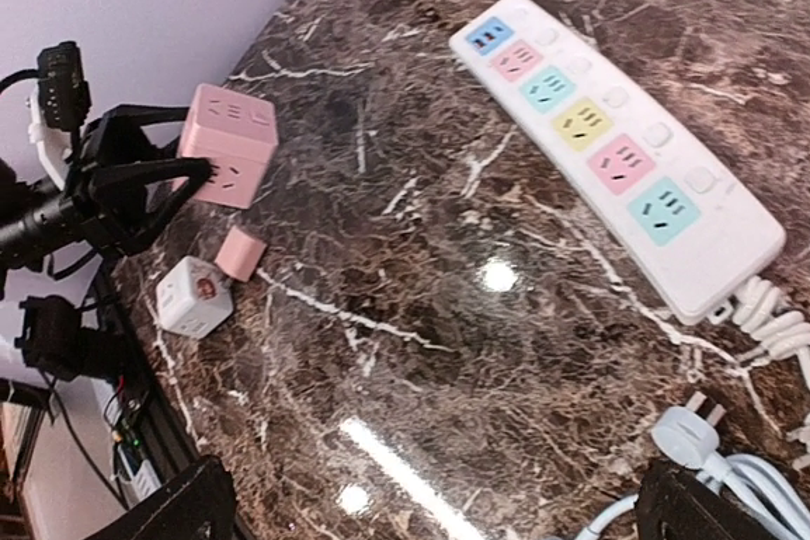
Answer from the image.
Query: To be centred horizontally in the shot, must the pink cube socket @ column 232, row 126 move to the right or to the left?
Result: Right
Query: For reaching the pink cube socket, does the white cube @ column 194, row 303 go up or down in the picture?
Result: Up
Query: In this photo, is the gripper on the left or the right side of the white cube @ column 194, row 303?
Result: Right
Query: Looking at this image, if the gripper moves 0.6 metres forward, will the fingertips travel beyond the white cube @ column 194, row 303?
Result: Yes
